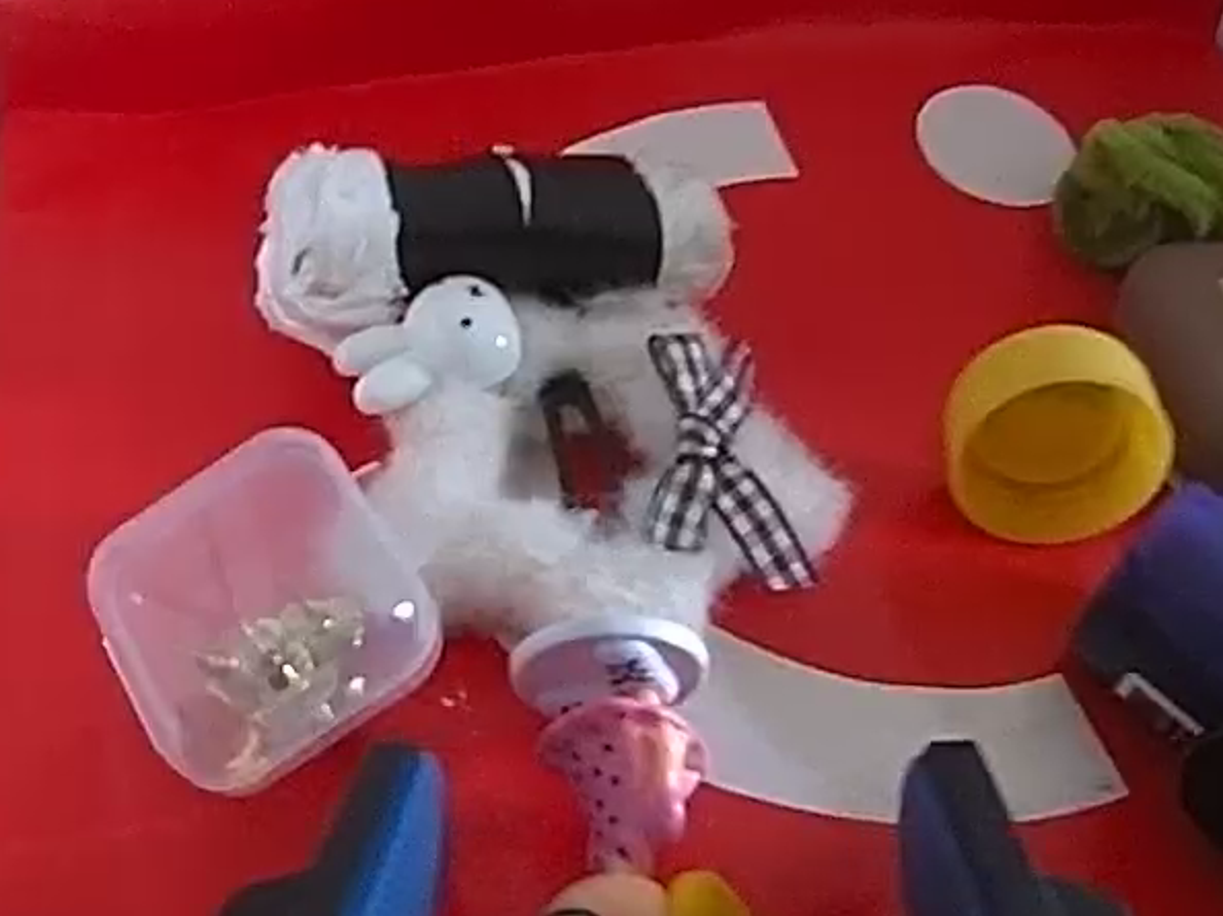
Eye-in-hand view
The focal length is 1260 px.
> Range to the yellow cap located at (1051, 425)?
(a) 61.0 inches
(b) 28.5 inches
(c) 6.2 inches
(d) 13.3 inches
c
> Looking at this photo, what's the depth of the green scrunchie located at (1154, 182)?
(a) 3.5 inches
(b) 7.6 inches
b
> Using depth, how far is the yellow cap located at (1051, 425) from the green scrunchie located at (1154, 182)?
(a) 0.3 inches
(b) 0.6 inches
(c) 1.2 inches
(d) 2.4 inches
d
